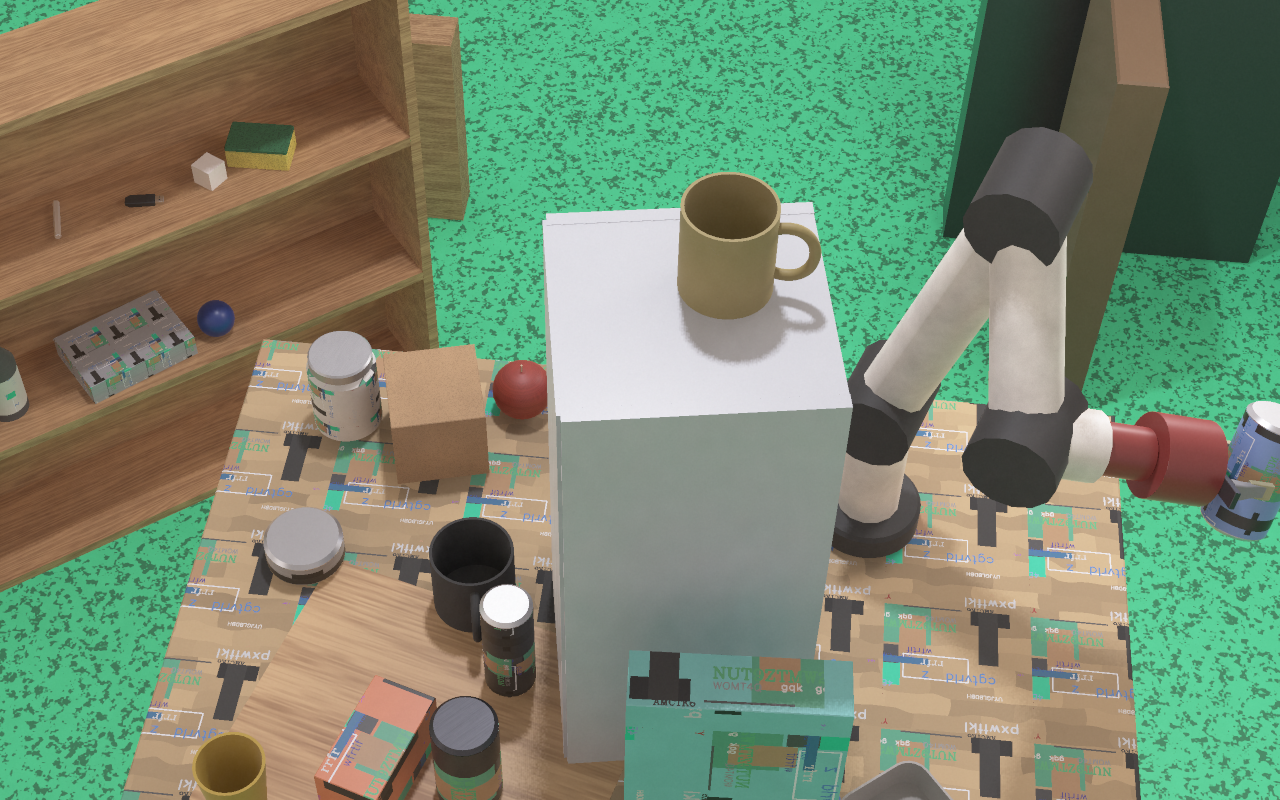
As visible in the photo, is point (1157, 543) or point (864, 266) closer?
point (1157, 543)

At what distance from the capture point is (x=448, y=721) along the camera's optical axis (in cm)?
186.5

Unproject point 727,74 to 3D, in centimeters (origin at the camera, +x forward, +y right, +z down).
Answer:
(390.8, 17.4, -64.7)

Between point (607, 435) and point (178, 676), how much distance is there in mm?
687

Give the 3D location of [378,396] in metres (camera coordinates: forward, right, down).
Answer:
(2.225, -0.296, -0.004)

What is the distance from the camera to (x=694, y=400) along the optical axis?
158.6 centimetres

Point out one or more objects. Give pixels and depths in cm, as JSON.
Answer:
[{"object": "jar", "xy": [344, 386], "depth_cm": 216.9}]

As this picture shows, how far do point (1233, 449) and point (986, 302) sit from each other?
0.898 ft

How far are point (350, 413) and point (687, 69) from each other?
189.0cm

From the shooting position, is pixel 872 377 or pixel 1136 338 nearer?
pixel 872 377

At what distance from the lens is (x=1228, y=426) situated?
3.337 m

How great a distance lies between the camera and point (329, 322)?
333.4 centimetres

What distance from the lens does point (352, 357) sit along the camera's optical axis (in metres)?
2.175

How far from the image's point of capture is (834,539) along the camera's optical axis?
2.141m

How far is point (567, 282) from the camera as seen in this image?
5.477 feet

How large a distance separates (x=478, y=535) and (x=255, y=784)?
0.375m

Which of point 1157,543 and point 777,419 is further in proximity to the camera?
point 1157,543

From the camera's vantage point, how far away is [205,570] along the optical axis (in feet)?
6.964
